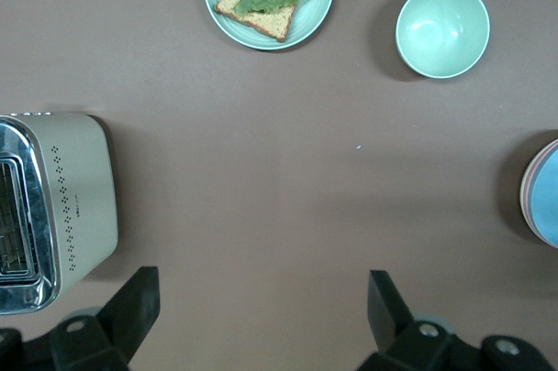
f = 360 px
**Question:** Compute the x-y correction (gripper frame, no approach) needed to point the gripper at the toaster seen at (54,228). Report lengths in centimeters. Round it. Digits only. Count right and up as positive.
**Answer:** (-28, -5)

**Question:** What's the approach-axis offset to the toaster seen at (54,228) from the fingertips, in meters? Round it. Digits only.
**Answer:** 0.27

